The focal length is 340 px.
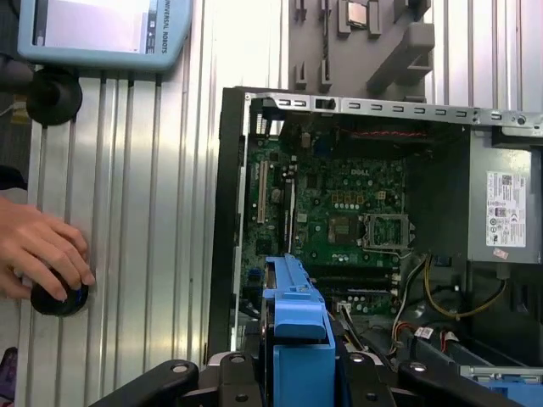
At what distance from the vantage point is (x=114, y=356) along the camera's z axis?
18.49 inches

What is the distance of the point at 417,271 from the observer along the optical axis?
470 millimetres

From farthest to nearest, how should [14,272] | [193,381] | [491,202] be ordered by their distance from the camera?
[14,272] → [491,202] → [193,381]

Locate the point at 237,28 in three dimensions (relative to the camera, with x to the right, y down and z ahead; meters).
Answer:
(-0.048, -0.271, 0.506)

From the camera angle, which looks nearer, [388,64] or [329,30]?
[388,64]

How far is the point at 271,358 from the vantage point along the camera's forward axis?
0.124m

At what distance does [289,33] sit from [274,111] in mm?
238

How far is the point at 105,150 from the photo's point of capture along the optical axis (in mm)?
485

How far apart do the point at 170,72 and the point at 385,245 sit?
40.0cm

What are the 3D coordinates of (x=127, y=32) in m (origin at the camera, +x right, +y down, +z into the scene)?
(-0.198, -0.244, 0.465)

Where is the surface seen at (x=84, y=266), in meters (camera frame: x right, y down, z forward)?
(-0.245, 0.079, 0.443)

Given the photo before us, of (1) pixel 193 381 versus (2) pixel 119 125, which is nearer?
(1) pixel 193 381

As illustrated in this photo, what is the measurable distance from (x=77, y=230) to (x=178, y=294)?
164mm

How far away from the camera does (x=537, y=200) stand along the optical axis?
0.347 m

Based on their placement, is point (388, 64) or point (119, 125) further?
point (119, 125)

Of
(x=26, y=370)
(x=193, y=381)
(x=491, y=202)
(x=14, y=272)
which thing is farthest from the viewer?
(x=26, y=370)

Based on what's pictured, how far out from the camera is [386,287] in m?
0.472

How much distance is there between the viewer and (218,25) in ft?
1.657

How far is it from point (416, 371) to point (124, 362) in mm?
472

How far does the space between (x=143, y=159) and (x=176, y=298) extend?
0.205 metres

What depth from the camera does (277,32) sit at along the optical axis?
1.671 feet

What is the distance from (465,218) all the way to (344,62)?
291 mm

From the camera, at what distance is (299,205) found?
1.559 feet
